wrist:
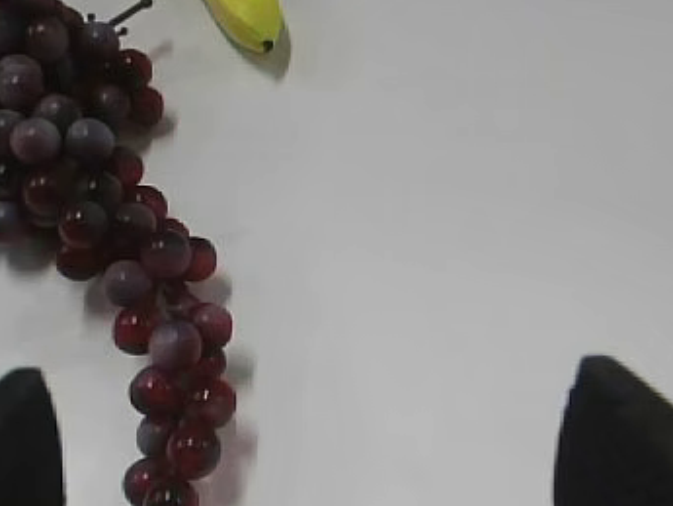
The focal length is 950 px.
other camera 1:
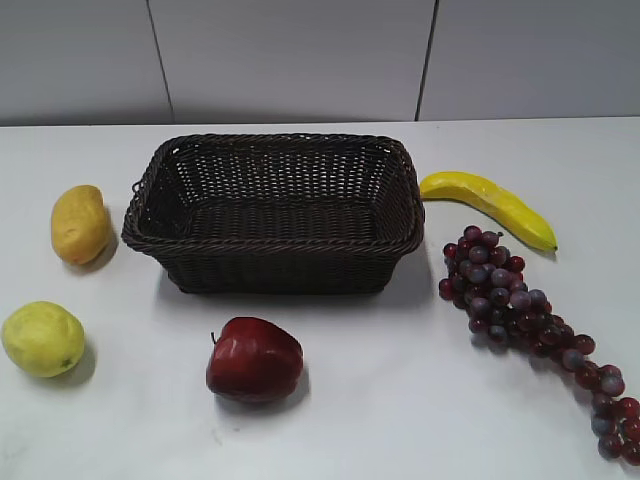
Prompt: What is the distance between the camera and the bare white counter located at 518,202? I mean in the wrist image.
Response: Around 41.5 centimeters

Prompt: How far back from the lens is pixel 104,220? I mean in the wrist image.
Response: Around 34.6 centimeters

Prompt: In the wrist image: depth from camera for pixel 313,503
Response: Around 33.6 centimeters

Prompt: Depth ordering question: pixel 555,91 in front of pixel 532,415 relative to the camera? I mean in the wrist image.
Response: No

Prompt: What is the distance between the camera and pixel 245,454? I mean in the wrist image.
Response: Around 34.5 centimeters

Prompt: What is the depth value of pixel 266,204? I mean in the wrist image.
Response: Around 40.9 centimeters

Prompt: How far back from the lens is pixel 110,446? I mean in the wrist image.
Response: Around 34.5 centimeters

